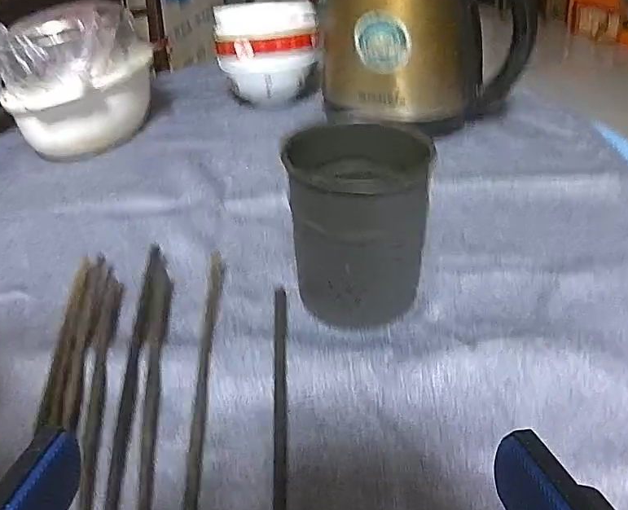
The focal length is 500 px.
Less than 100 cm from the camera: is that where the gold kettle at (398, 34) is? Return a boolean.
true
Is the spot at (191, 105) located more distant from the camera compared to the spot at (423, 154)? Return a boolean.
true
In this image, is the plastic-covered white bowl at (76, 91) over 100 cm away from the camera? Return a boolean.
false
Is the dark grey cylindrical holder at (357, 222) or is the spot at (501, 269) the farther one from the camera? Answer in a sentence.
Of the pair the dark grey cylindrical holder at (357, 222) and the spot at (501, 269), the one farther out is the spot at (501, 269).
Please tell me the depth of the spot at (292, 148) as seen from the camera. Answer in a sentence.
The spot at (292, 148) lies at roughly 26.4 cm from the camera.
